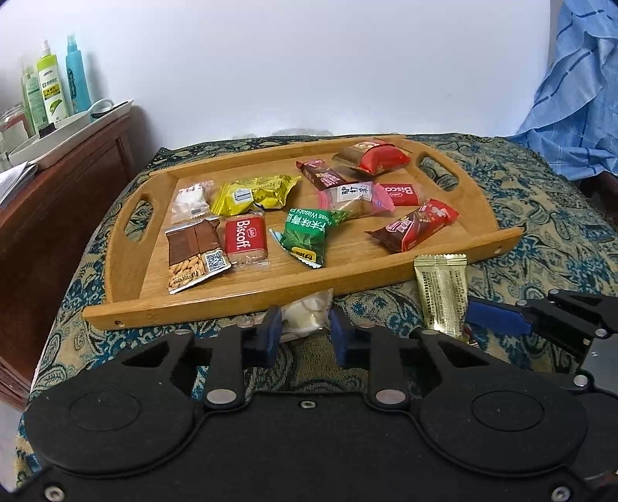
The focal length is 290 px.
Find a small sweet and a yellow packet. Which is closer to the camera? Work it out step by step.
Small sweet: at (400, 236), depth: about 22.0 cm
Yellow packet: at (267, 192), depth: about 26.6 cm
Compare the depths: 22.0 < 26.6
Closer to the camera: small sweet
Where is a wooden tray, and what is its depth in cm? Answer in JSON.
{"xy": [350, 248], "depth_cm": 23.3}
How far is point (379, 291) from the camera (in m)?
0.205
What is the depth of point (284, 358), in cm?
17.0
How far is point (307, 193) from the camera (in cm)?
30.6
